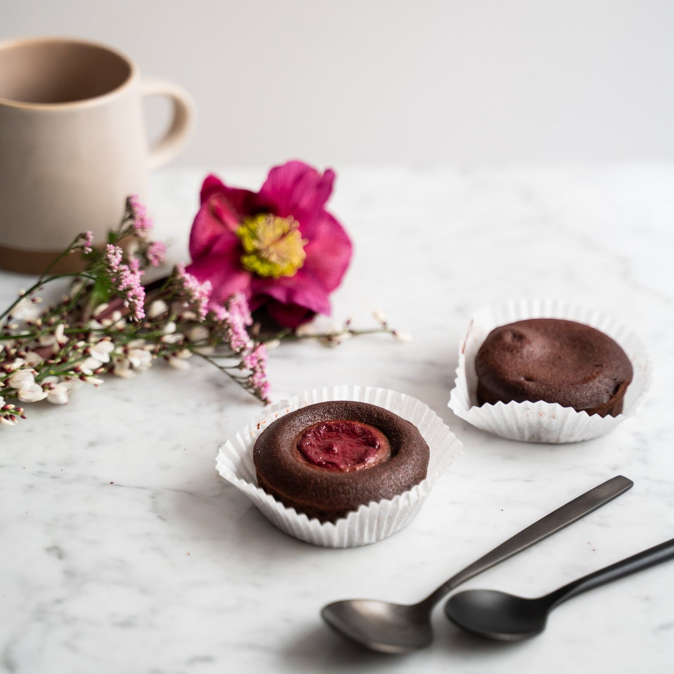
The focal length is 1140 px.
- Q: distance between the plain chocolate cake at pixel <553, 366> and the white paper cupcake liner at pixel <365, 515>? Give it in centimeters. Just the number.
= 10.9
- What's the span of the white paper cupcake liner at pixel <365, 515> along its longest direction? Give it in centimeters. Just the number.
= 8.4
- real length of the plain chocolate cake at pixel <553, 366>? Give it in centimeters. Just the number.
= 6.1
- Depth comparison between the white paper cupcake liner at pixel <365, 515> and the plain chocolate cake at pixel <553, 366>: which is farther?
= plain chocolate cake
